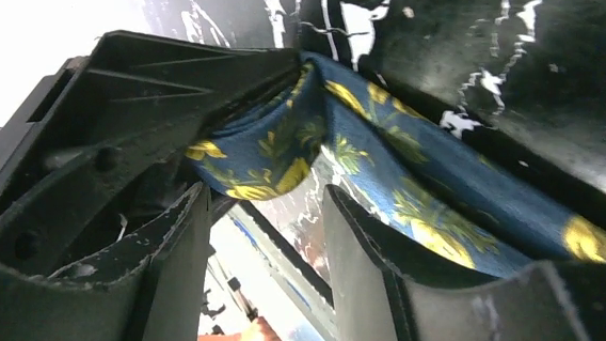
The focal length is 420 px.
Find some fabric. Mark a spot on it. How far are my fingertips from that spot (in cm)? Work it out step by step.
Where the fingertips would meet: pixel (267, 190), depth ≈ 14.9 cm
Fabric: pixel (442, 195), depth ≈ 13.0 cm
Ahead = object depth - fingertip depth = 13.0 - 14.9 = -1.9 cm
Right of the fingertips ≈ 5.5 cm
Down from the fingertips ≈ -0.1 cm
Total distance = sqrt(ahead^2 + right^2 + down^2) = sqrt((-1.9)^2 + 5.5^2 + (-0.1)^2) = 5.8 cm
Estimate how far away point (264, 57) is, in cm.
16.7
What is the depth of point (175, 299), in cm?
8.2
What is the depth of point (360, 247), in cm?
8.7
